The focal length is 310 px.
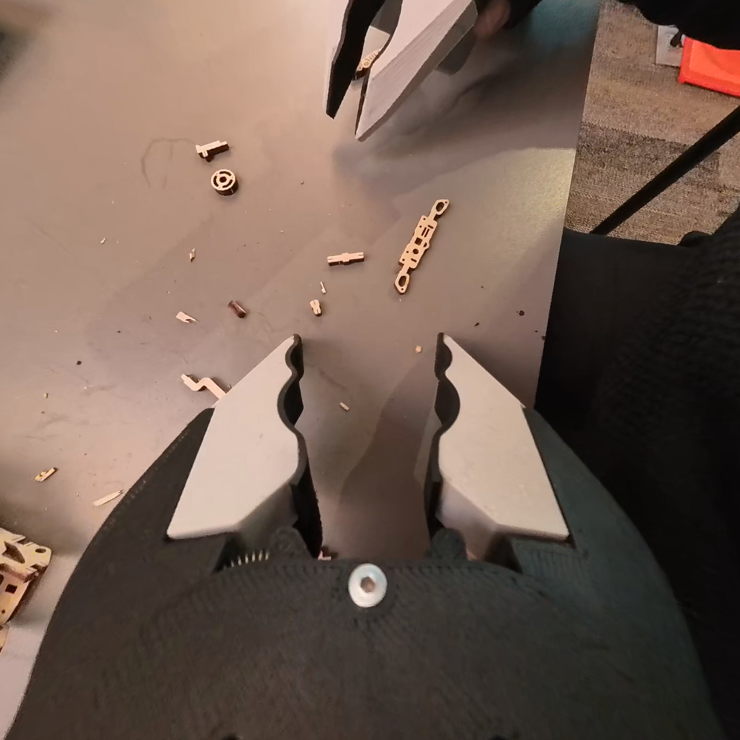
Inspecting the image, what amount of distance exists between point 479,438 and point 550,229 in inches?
5.53

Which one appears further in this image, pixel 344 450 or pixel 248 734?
pixel 344 450

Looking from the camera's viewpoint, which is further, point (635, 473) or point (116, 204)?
point (116, 204)

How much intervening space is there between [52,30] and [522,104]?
275mm

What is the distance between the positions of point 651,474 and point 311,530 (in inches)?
6.02

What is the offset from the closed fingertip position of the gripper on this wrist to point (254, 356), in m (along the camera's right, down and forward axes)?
(-0.057, 0.009, 0.000)

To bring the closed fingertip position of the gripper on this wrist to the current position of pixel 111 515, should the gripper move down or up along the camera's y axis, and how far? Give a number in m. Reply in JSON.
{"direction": "down", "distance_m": 0.045}

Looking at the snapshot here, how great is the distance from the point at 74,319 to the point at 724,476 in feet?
0.969

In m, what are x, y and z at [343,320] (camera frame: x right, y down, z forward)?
(-0.013, -0.025, 0.155)

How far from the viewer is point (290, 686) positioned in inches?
1.56

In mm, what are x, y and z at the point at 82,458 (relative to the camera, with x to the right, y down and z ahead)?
(-133, 41, 144)

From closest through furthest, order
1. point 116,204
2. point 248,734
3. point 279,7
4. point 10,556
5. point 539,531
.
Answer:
point 248,734, point 539,531, point 10,556, point 116,204, point 279,7

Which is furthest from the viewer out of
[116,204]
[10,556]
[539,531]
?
[116,204]

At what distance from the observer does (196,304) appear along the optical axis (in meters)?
0.156

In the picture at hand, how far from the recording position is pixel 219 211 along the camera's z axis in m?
0.164

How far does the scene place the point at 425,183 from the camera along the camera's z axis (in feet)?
0.549

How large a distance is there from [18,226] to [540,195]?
27.6cm

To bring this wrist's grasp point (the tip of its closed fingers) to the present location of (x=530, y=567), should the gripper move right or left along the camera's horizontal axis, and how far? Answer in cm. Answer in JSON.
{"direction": "right", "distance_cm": 2.8}

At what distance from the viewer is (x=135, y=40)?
18.0 cm

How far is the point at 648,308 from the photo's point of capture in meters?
0.169

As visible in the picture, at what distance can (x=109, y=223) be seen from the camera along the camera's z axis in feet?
0.533

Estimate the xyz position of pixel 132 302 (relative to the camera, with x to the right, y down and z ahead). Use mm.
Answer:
(-119, -34, 156)

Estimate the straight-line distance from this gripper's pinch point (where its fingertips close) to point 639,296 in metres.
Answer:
0.152

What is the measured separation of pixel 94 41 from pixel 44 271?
0.465 feet

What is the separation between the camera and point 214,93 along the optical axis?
0.575 feet

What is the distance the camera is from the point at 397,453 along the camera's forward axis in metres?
0.145

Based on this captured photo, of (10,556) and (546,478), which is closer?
(546,478)
